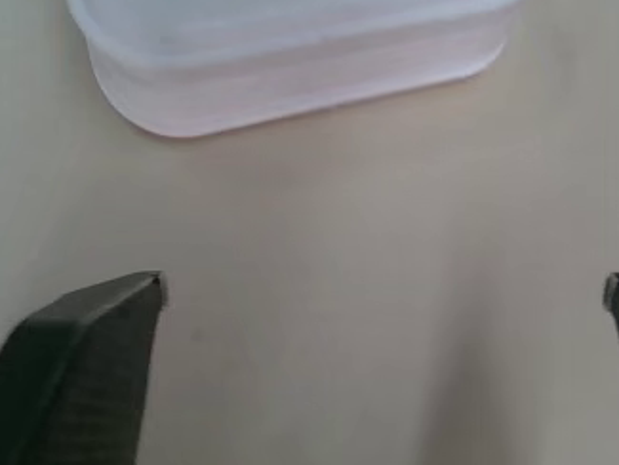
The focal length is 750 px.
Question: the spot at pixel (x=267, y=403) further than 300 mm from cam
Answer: Nope

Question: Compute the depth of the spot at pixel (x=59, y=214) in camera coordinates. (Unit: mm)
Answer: About 134 mm

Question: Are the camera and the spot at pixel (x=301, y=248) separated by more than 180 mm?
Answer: Nope

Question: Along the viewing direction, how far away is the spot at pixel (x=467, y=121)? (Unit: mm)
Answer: About 150 mm

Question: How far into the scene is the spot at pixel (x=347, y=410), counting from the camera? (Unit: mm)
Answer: About 125 mm

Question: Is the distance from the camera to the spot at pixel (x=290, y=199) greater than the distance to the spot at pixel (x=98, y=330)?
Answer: Yep

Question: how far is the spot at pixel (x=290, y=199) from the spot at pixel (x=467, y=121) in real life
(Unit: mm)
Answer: About 40 mm

